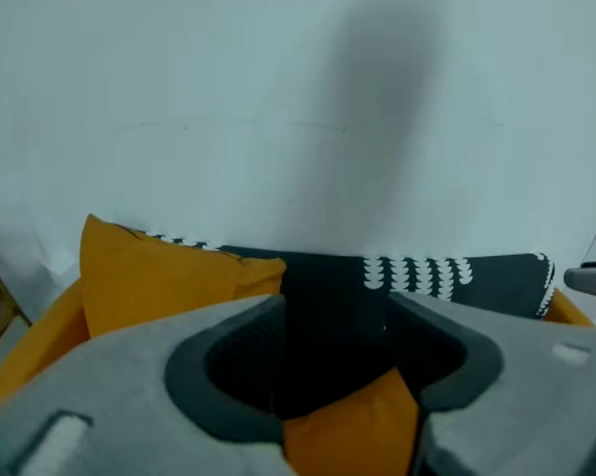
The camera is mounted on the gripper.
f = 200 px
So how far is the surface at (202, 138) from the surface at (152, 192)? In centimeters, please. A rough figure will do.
Best guess: 21 centimeters.
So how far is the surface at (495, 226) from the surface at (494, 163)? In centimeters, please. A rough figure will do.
Best guess: 19 centimeters.
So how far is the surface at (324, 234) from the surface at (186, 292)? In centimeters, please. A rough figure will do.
Best guess: 31 centimeters.
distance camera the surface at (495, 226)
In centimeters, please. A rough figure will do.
40 centimeters, roughly.
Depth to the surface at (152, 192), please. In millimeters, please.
473 millimeters.
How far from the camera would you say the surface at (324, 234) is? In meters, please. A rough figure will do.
The depth is 0.47 meters.
